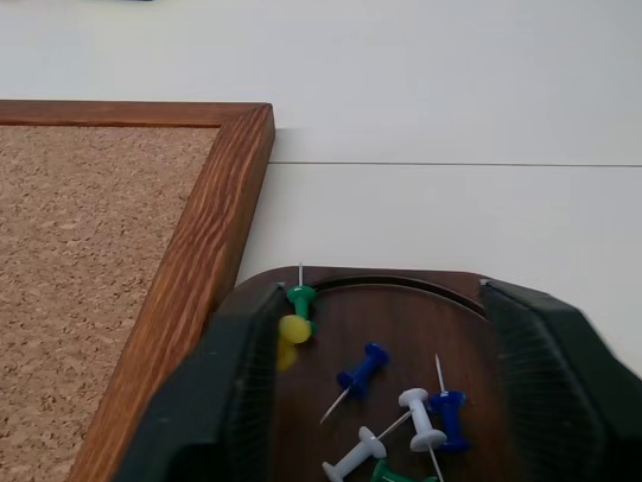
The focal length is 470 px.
Camera distance of the small dark brown rounded-square tray seen at (377, 315) in inches? Answer: 5.1 in
From where this photo was taken, how far away is the spot at (512, 183) in inches? Answer: 7.3 in
I'd like the distance from the camera to the spot at (229, 354). Give it in inches. Answer: 2.8 in
Camera-wise, the spot at (184, 348) or the spot at (514, 405), which is closer? Answer: The spot at (514, 405)
In this image, is the spot at (7, 183) over 11 in away from the camera? Return a boolean. Answer: False
Roughly how far is the spot at (64, 150) from the small dark brown rounded-square tray seen at (377, 315) in the actual scene in inches? Answer: 5.6 in
What distance separates the spot at (184, 348) from the spot at (229, 354) in inches? Answer: 2.1 in
